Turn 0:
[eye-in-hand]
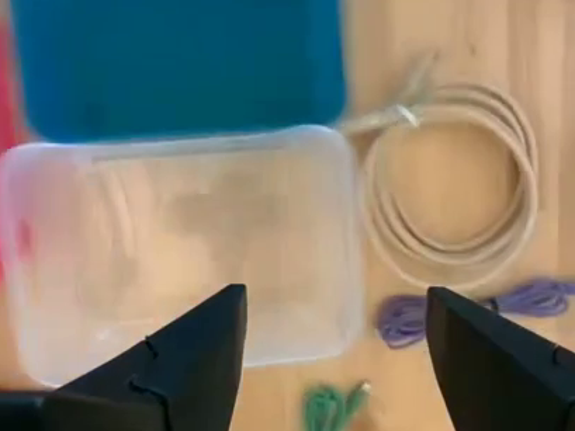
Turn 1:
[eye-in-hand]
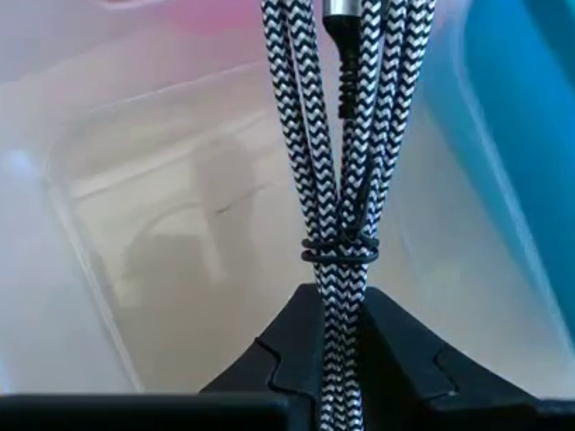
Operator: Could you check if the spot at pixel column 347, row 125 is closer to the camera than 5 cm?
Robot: No
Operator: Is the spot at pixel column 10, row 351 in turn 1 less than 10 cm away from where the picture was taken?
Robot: No
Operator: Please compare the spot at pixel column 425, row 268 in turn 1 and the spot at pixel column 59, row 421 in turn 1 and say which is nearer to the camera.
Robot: spot at pixel column 59, row 421 in turn 1
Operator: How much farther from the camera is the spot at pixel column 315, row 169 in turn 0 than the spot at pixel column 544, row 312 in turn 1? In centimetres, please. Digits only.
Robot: 13.1
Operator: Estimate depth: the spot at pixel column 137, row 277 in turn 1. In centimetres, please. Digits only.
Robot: 16.1
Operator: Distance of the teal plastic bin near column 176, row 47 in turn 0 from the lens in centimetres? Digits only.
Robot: 32.1
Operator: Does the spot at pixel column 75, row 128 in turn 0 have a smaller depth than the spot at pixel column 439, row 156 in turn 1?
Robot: No
